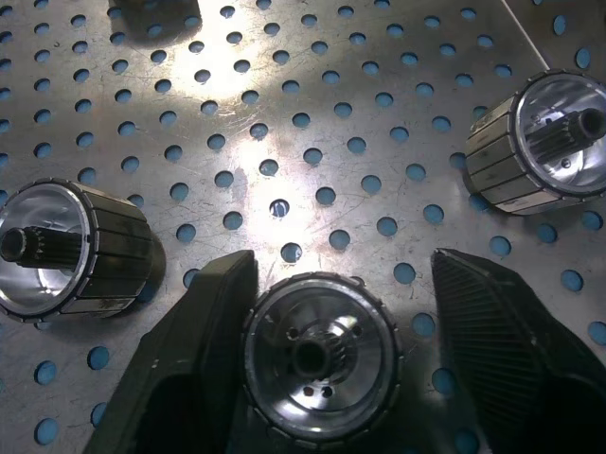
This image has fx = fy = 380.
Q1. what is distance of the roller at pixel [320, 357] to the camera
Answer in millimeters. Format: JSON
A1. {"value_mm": 86}

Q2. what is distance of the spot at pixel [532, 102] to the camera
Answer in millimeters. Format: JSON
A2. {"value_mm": 102}

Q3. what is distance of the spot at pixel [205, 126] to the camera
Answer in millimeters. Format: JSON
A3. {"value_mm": 133}

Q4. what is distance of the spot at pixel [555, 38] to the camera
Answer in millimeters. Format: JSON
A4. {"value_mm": 139}

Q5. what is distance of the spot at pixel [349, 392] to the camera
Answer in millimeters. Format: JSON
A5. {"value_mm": 87}

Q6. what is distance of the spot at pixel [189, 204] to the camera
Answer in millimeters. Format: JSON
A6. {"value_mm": 122}

